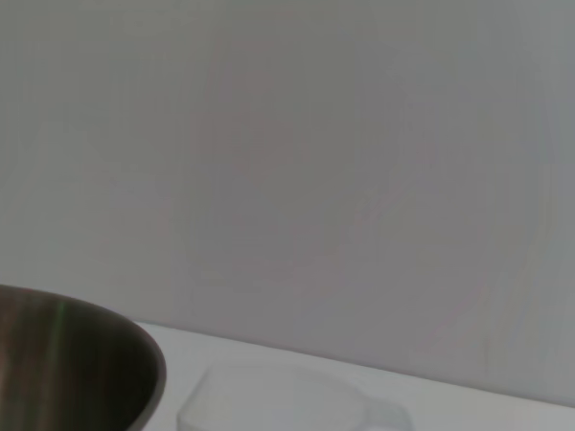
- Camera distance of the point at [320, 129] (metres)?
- about 0.435 m
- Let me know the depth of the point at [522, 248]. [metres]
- about 0.408 m
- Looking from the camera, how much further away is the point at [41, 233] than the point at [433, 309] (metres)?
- about 0.101 m
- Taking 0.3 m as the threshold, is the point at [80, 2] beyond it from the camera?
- yes
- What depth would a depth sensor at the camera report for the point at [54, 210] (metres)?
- about 0.533 m
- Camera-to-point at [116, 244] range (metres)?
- about 0.521 m
